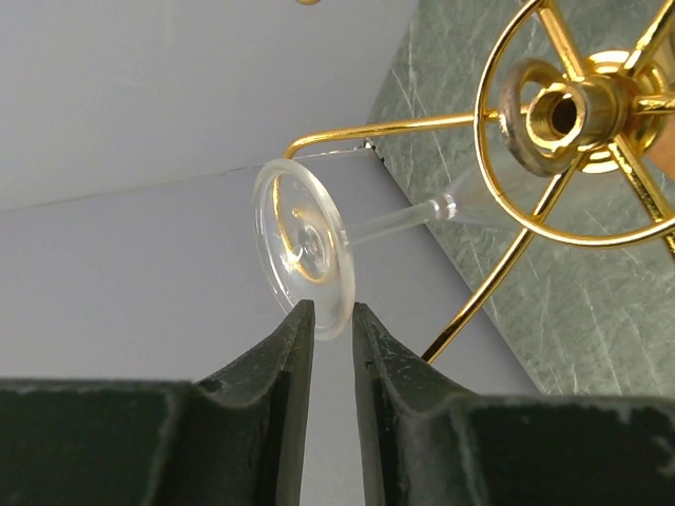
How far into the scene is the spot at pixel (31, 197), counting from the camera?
about 47.7 cm
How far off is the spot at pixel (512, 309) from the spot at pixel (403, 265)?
about 15.7 cm
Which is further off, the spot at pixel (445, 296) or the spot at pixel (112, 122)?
the spot at pixel (445, 296)
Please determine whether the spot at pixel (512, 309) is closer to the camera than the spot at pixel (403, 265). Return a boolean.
true
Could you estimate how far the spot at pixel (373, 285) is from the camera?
about 56.0 cm
